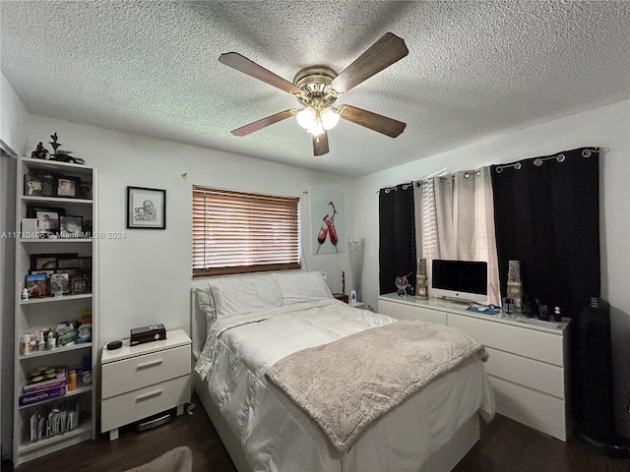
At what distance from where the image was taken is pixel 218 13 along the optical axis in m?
1.15

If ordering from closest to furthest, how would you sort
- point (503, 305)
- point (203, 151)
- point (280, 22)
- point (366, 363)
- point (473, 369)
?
point (280, 22)
point (366, 363)
point (473, 369)
point (503, 305)
point (203, 151)

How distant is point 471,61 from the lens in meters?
1.49

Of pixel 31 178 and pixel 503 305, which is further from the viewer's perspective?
pixel 503 305

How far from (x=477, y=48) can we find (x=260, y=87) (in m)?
1.24

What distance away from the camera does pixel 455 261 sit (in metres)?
2.80

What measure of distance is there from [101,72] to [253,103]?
87 cm

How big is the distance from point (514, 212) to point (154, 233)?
3.33 m

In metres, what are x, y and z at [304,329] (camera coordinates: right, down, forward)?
(-0.08, 0.73, 2.07)

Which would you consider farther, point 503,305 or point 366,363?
point 503,305

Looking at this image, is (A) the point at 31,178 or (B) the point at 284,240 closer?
(A) the point at 31,178

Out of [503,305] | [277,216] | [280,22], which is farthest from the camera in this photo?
[277,216]

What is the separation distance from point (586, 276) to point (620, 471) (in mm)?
1219

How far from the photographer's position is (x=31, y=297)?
183 cm

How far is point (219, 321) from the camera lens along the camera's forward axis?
7.63 ft

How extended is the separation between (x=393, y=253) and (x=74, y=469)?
3.34 meters

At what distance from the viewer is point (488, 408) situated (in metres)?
1.77

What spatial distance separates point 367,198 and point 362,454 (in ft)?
10.6

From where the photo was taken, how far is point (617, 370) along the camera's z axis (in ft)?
6.41

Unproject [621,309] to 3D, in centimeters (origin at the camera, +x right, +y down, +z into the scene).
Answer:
(225, 54, 195)

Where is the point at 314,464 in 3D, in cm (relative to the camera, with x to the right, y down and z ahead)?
(0, 90, 104)

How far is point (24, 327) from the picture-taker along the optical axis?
1861 mm

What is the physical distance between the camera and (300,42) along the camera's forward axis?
1.33 m
